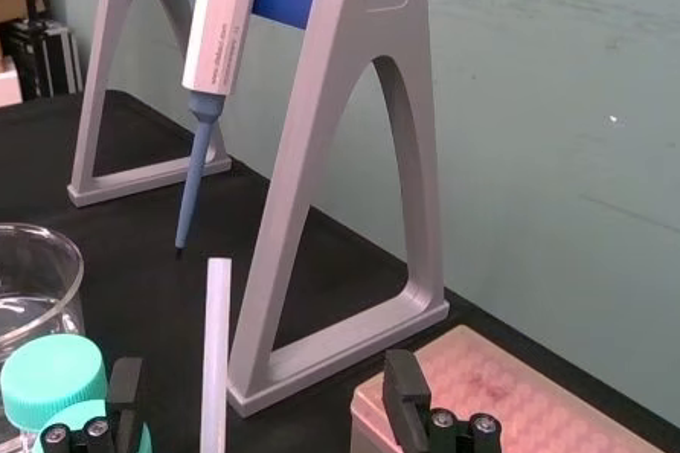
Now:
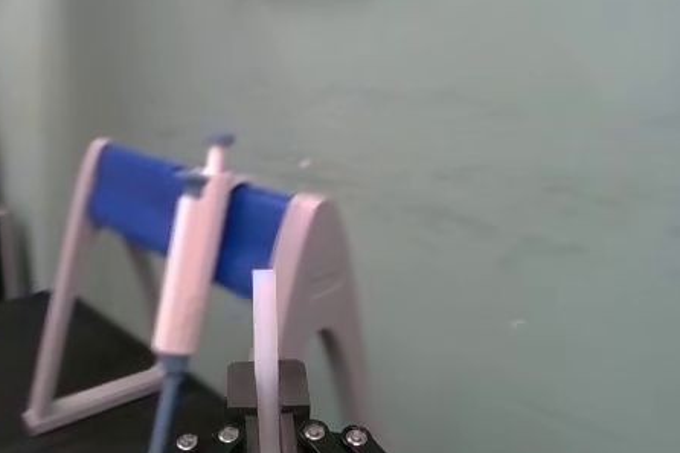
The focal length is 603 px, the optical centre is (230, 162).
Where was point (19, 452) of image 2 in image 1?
[59, 220]
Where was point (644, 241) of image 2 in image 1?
out of view
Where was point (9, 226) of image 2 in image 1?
[70, 45]
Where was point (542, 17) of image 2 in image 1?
out of view
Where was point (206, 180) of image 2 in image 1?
out of view
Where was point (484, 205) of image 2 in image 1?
out of view
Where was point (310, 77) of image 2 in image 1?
out of view
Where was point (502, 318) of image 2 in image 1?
[594, 114]
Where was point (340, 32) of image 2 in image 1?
out of view
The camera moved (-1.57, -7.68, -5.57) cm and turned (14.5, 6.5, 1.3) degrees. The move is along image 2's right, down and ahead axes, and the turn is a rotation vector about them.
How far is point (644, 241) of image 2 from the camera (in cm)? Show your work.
In image 1: out of view, so can't triangulate
Depth by eye ~ 55.6 cm
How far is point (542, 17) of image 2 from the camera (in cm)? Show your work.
In image 1: out of view, so can't triangulate
Depth by eye ~ 59.8 cm
